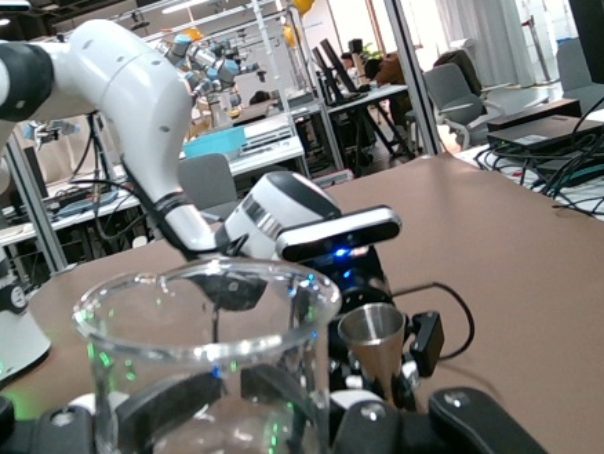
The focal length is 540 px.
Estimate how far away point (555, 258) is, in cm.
72.8
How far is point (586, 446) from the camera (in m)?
0.419
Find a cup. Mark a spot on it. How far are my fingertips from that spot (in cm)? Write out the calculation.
Where the fingertips would meet: pixel (234, 360), depth: about 16.4 cm
Cup: pixel (208, 349), depth: about 10.0 cm
Ahead = object depth - fingertip depth = 10.0 - 16.4 = -6.4 cm
Right of the fingertips: about -0.1 cm
Down from the fingertips: about -2.5 cm
Distance = sqrt(ahead^2 + right^2 + down^2) = sqrt((-6.4)^2 + (-0.1)^2 + (-2.5)^2) = 6.9 cm
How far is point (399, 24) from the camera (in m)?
1.461
